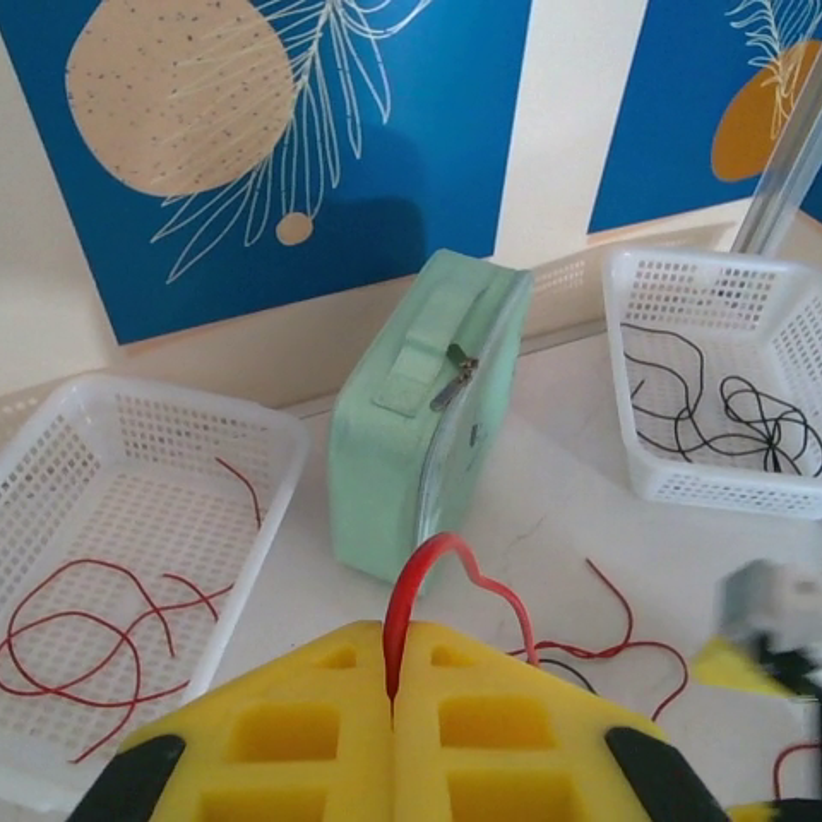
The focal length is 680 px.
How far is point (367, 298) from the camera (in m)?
0.741
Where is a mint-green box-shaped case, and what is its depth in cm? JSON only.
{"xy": [420, 411], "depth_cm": 47.7}
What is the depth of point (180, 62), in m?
0.506
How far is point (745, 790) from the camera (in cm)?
51.5
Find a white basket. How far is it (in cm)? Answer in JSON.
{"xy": [769, 321], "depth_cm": 83.4}
